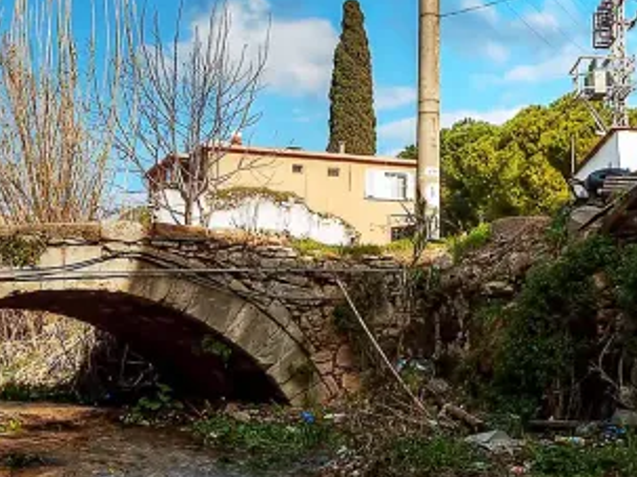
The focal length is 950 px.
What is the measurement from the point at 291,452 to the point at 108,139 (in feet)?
18.8

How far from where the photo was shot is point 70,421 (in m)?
9.20

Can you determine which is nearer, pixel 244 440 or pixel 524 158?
pixel 244 440

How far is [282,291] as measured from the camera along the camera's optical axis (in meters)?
8.79

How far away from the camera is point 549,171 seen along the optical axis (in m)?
25.5

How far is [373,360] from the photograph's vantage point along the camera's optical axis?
28.8 ft

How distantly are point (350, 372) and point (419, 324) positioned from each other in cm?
83

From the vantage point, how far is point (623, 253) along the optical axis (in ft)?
20.2

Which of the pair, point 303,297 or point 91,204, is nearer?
point 303,297

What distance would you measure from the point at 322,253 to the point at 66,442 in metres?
2.88

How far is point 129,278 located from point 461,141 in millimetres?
22355

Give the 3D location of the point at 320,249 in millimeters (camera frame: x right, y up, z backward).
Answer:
(19, -99, -9127)

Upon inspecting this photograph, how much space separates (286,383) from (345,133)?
61.2 ft

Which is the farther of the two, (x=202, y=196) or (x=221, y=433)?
(x=202, y=196)

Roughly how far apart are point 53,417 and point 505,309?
4.75 metres

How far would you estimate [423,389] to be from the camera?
25.3 feet

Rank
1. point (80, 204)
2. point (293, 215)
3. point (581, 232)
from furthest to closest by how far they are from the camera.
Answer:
point (293, 215) > point (80, 204) > point (581, 232)

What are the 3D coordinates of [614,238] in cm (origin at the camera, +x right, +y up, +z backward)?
(196, 0, -634)

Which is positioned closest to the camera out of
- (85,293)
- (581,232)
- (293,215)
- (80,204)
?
(581,232)

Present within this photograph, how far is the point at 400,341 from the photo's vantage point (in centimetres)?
873

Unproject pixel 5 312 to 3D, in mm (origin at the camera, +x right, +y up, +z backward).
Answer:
(-4025, -943, -12252)

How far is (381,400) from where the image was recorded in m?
7.92

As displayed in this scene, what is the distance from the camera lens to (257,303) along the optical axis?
8.69 meters
